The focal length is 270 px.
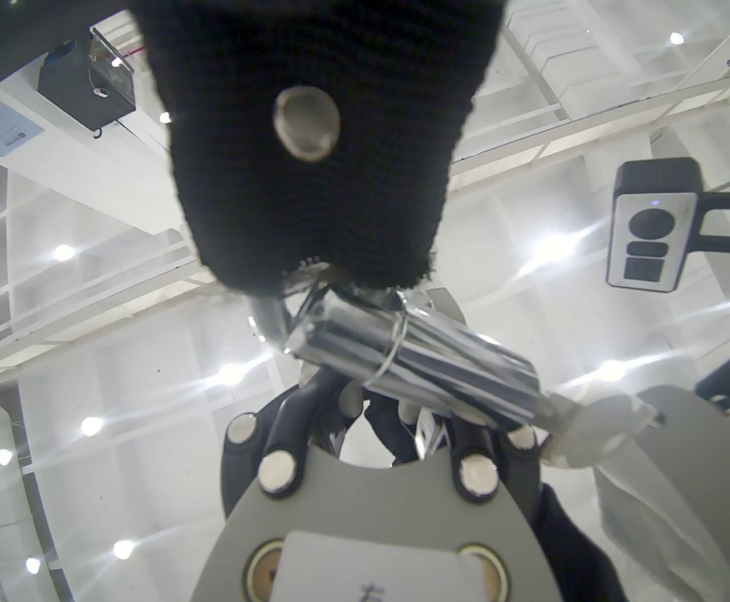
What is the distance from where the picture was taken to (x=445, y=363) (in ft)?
0.21

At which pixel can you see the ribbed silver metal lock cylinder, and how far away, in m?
(433, 358), 0.064 m

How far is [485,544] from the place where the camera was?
1.90 inches

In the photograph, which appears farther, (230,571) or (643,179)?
(643,179)

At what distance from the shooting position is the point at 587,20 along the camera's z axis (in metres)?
3.79

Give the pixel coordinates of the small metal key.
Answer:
(556, 409)

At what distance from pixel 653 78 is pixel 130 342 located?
29.277 feet

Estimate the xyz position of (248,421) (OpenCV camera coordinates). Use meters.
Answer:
(-0.032, 0.035, 0.070)

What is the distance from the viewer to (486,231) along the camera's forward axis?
4180 mm

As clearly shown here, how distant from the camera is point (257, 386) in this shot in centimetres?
410.7

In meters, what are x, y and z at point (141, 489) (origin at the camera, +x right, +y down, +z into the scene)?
(-3.286, 2.827, 3.490)

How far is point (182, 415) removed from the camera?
3.88m

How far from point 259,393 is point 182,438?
1.26m

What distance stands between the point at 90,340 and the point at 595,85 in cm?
861.1

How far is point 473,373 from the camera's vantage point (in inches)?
2.59

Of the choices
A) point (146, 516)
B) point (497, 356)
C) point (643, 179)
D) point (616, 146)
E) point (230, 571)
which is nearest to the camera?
point (230, 571)

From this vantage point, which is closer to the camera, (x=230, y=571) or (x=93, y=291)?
(x=230, y=571)

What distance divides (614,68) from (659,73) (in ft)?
2.30

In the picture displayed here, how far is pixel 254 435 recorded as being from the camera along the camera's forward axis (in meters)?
0.07
